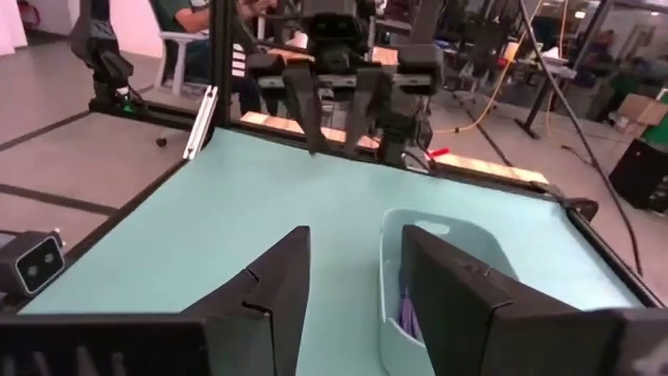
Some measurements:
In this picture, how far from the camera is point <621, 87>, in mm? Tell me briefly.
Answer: The z-distance from the camera to point <621, 87> is 3886 mm.
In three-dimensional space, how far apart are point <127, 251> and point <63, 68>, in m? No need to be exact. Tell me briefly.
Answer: In the real scene, point <127, 251> and point <63, 68> are separated by 3.95 m, point to point.
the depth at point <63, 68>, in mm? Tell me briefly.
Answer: Point <63, 68> appears at a camera distance of 3279 mm.
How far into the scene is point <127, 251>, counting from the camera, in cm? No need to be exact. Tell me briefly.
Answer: Point <127, 251> appears at a camera distance of 39 cm.
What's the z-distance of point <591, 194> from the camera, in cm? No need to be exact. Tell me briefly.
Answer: In camera coordinates, point <591, 194> has a depth of 252 cm.
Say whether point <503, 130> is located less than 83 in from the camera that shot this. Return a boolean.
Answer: false
